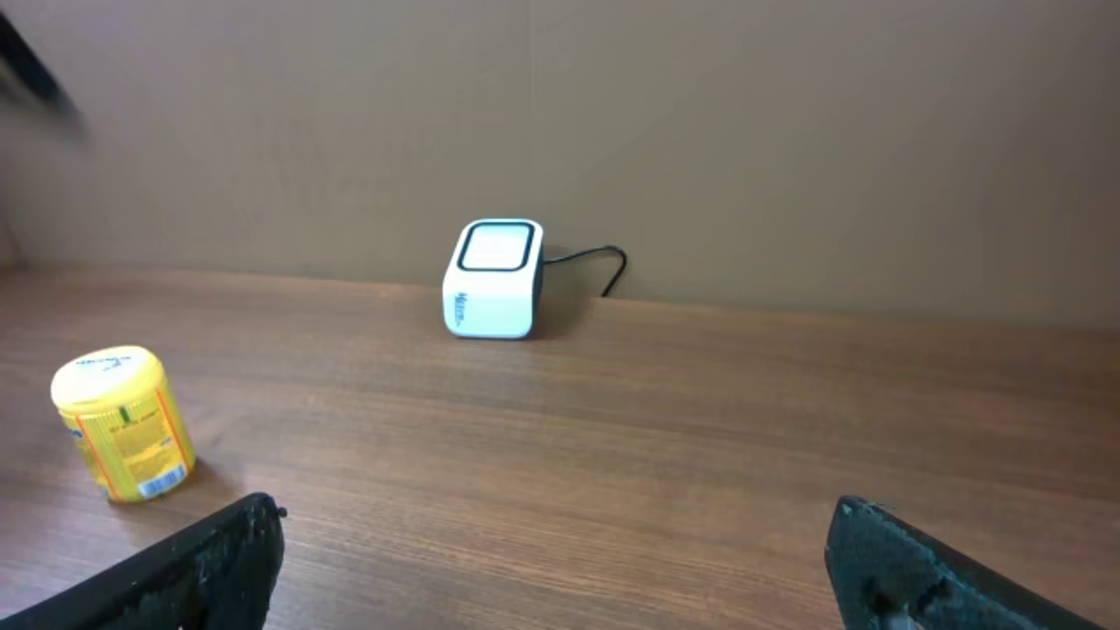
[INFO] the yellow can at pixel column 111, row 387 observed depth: 33.7cm
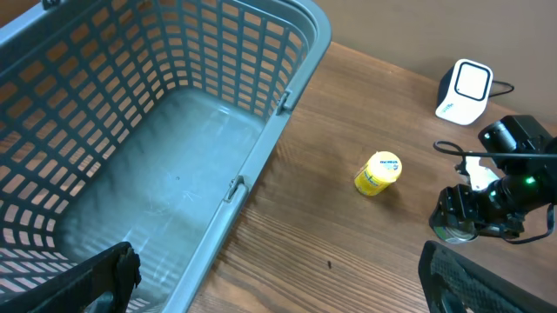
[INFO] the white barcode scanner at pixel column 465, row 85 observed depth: 62.8cm
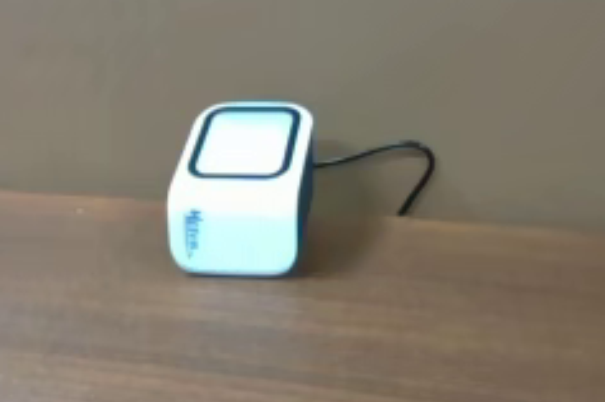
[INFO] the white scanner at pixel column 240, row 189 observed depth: 54.7cm
